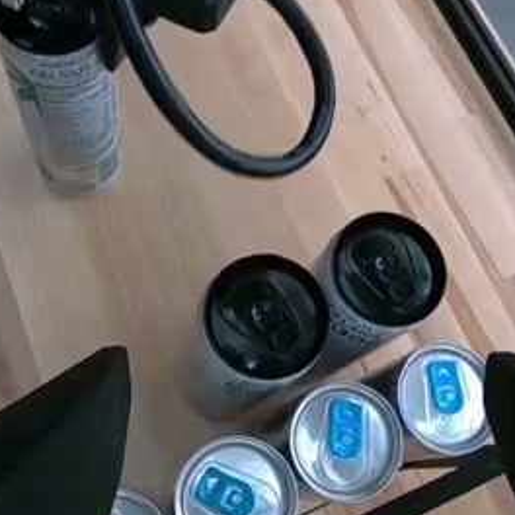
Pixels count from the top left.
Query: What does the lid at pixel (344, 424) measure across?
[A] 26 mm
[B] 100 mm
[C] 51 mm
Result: [C]
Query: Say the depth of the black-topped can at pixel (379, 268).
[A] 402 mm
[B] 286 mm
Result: [B]
